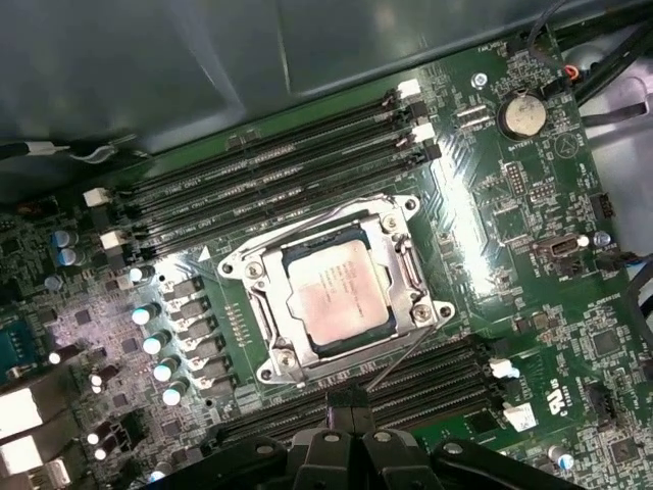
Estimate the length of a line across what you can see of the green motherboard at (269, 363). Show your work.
True size ≈ 28.2 cm
Edge pixels: (81, 426), (617, 249)
Apparent size = √((617 - 81)² + (426 - 249)²) = 564 px
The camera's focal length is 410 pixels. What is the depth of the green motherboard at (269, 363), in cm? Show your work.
Depth = focal length · true size / apparent size = 410 · 28.2 / 564 = 20.5 cm
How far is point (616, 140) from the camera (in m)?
0.217
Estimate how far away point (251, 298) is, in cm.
19.4
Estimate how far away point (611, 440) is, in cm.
20.9
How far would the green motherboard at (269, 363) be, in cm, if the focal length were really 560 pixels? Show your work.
Depth = focal length · true size / apparent size = 560 · 28.2 / 564 = 28.0 cm
